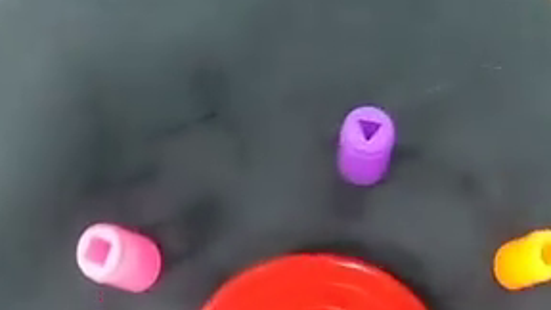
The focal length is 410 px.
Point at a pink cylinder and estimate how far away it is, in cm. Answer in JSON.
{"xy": [115, 255], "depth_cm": 23.1}
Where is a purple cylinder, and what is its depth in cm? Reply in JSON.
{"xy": [366, 138], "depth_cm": 24.3}
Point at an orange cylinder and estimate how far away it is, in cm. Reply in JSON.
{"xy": [530, 259], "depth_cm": 19.5}
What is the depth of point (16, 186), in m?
0.327
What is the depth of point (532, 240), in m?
0.198
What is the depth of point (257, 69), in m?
0.314
